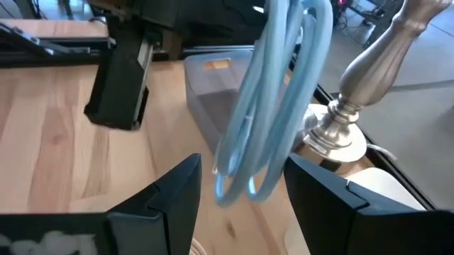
[request] whats the distance to the hanging coil at (273,106) from the gripper fingers
Answer in a sentence.
[reply] From the end effector fingertips to the hanging coil at (273,106) it is 31 mm.
